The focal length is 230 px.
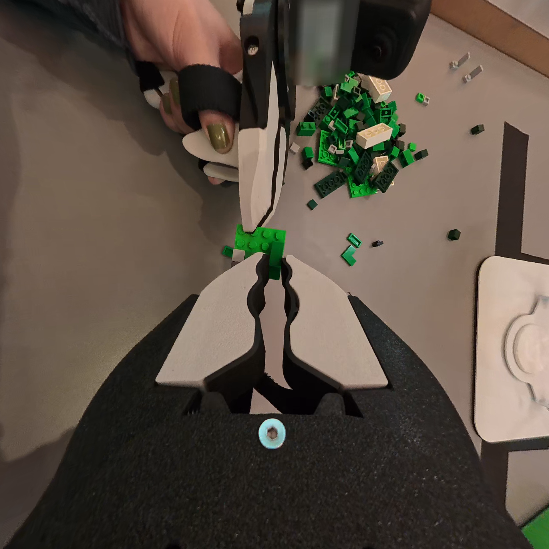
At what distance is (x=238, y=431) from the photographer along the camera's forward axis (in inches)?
1.95

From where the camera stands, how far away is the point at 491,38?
303 mm

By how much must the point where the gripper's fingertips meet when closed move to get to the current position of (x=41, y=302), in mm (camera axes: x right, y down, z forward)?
(-175, 31, 29)

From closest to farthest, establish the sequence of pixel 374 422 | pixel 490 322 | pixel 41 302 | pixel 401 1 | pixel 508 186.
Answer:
1. pixel 374 422
2. pixel 401 1
3. pixel 41 302
4. pixel 490 322
5. pixel 508 186

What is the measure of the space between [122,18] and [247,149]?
0.124m

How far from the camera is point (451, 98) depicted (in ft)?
0.947

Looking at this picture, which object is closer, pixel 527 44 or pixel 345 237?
pixel 345 237

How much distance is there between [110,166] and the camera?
0.617 ft

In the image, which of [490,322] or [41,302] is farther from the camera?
[490,322]

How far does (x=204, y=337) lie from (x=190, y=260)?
13.9cm

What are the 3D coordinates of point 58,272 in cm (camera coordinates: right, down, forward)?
(-16.5, -0.2, 17.6)

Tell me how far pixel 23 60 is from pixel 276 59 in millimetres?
199

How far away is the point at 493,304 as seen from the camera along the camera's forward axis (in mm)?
288

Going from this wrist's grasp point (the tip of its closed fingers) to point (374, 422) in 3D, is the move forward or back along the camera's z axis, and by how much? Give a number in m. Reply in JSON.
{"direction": "back", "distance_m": 0.088}

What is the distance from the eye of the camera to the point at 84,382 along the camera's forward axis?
17.7cm

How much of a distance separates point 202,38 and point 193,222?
0.118 meters

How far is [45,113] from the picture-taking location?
178 millimetres

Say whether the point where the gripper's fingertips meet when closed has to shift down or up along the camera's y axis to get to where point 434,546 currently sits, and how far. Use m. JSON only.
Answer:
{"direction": "down", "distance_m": 0.053}

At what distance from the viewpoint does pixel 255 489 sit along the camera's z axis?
0.042 m

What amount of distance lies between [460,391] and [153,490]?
35.1 centimetres

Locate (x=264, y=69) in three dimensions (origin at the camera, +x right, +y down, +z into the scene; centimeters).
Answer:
(-0.5, -10.3, 11.5)

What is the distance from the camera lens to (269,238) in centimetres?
14.7

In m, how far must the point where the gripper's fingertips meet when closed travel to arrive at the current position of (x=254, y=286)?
0.047

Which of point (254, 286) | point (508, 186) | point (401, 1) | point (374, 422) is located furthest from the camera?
point (508, 186)

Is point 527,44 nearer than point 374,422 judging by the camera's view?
No

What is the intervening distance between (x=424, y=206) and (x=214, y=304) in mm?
285

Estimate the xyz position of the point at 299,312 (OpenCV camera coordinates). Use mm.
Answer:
(9, 14, 86)
